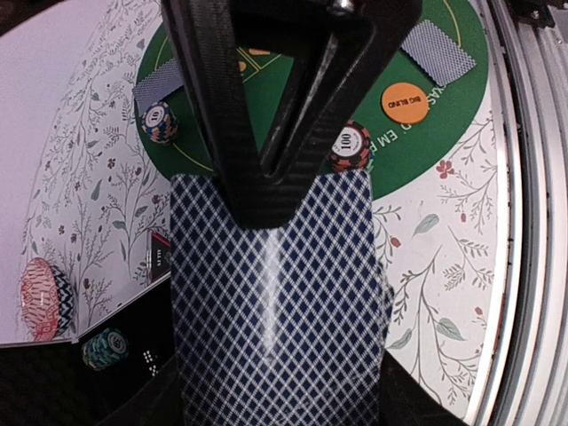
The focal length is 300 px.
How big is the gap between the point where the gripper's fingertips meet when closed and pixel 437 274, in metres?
0.203

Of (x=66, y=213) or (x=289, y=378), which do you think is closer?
(x=289, y=378)

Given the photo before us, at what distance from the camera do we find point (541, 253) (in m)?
0.213

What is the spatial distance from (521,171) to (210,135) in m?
0.327

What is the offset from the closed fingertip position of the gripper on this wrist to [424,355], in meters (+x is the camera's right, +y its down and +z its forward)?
(0.128, 0.080, 0.136)

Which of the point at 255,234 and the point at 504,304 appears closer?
the point at 255,234

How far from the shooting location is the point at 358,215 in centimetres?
8.4

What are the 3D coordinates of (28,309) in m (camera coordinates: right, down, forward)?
(-0.371, 0.147, 0.320)

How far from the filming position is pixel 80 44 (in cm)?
47.6

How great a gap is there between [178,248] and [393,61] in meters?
0.312

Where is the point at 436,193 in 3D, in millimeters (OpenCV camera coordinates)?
(143, -14, 256)

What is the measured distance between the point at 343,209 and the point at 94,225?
39.3 cm

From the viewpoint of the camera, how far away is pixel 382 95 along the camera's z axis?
0.932 ft

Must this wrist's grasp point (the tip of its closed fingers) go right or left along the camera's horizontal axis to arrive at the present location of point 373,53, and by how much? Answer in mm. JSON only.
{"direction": "right", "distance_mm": 24}

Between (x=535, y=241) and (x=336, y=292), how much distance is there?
0.894 ft

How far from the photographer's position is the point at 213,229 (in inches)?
3.14

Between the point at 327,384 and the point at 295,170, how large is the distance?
0.194 feet

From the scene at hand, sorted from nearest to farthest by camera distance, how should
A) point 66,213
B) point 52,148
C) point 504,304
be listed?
point 504,304 → point 66,213 → point 52,148

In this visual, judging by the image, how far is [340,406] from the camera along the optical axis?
0.070m

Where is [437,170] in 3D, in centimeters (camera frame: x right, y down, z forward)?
(14.8, -3.6, 25.9)

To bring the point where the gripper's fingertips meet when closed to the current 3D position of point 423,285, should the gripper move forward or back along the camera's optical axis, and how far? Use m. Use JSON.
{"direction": "forward", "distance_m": 0.150}

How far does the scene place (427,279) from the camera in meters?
0.243

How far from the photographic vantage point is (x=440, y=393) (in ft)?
0.709

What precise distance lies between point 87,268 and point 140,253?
0.351 ft

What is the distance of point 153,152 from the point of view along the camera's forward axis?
35.4 cm

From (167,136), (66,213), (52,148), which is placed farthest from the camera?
(52,148)

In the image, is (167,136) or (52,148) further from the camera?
(52,148)
